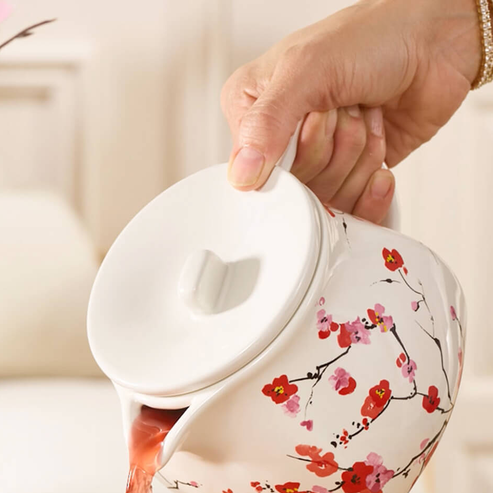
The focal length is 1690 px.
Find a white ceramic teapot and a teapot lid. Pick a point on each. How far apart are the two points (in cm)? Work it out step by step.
White ceramic teapot: at (279, 351), depth ≈ 59.9 cm
Teapot lid: at (201, 280), depth ≈ 61.1 cm
Gap across the image ≈ 3.8 cm
Depth gap = 61.1 − 59.9 = 1.2 cm
Total distance = √(gap across the image² + depth gap²) = √(3.8² + 1.2²) = 4.0 cm
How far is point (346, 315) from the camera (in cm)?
61.6
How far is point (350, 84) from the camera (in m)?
0.751
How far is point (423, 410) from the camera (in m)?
0.635
